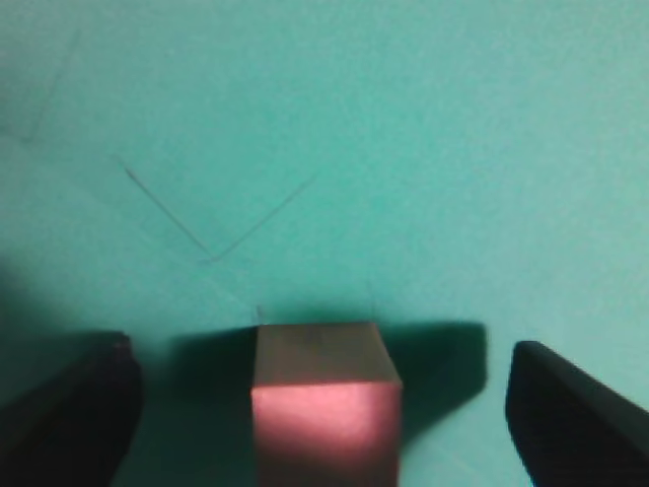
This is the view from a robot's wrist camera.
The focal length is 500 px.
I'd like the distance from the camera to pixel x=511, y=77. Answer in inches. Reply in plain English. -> From the viewpoint of this photo, pixel x=511, y=77 is 4.6 inches away.
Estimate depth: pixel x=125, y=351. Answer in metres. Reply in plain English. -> Along the camera's viewing axis, pixel x=125, y=351 is 0.108 metres out.
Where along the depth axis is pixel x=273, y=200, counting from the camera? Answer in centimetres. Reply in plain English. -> Seen from the camera, pixel x=273, y=200 lies at a depth of 11.9 centimetres.
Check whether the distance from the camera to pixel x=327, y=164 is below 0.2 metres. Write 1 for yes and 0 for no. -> 1
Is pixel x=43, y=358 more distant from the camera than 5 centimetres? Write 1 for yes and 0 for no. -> 1
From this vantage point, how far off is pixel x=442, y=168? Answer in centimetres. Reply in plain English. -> The estimated depth of pixel x=442, y=168 from the camera is 12.1 centimetres.
